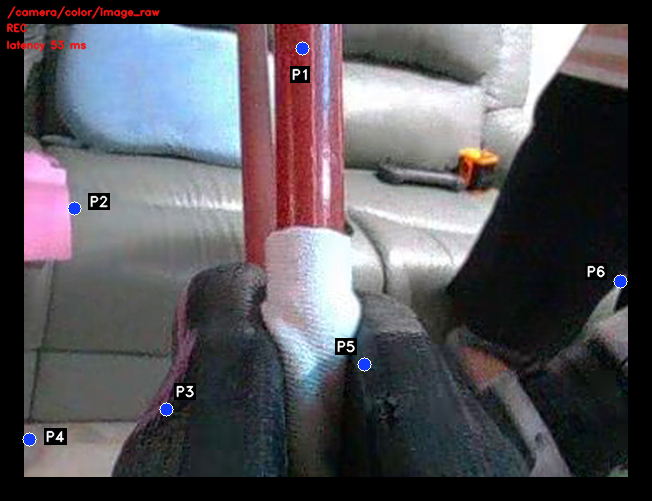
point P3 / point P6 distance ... 997 mm.
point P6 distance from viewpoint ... 972 mm.
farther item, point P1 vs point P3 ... Point P1.
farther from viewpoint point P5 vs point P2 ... Point P2.
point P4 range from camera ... 1103 mm.
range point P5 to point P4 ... 1195 mm.
